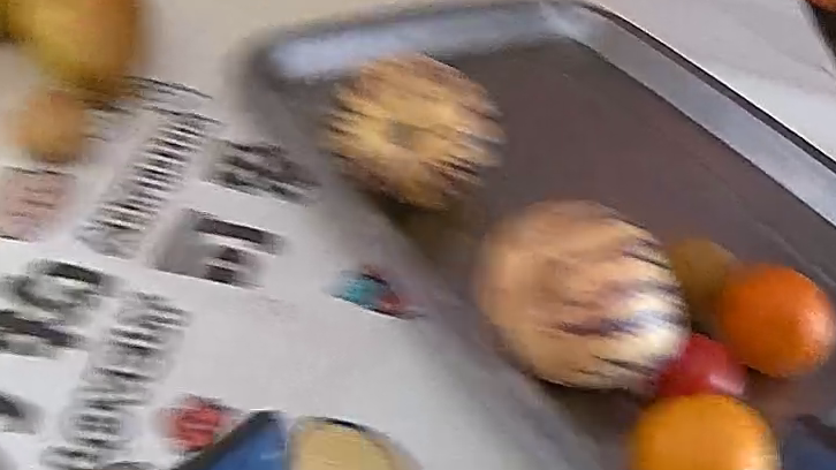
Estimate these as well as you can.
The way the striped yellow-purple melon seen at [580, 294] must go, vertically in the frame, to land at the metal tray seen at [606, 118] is up.
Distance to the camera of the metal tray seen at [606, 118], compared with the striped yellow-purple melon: farther.
